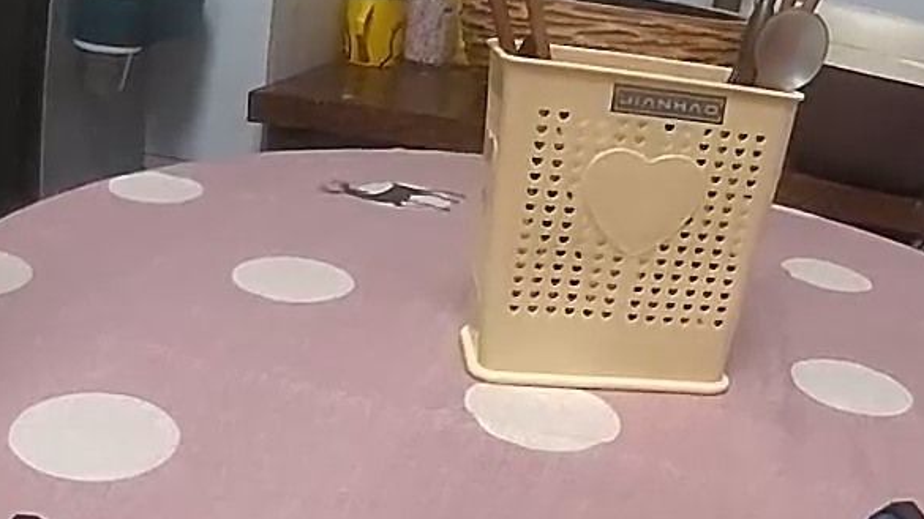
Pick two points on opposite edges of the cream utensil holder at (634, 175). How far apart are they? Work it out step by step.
Physical span ≈ 13.1 cm
Edge pixels: (483, 209), (757, 237)
Span in the image = sqrt((757 - 483)^2 + (237 - 209)^2) = 275 px
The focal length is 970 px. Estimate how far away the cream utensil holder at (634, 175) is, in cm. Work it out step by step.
Distance from the camera = focal length * physical span / span in the image = 970 * 13.1 / 275 = 46.2 cm
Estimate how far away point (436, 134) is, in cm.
108.0
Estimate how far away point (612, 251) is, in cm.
44.3
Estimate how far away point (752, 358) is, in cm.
52.1
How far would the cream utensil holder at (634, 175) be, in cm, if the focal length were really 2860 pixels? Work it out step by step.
Distance from the camera = focal length * physical span / span in the image = 2860 * 13.1 / 275 = 136.2 cm
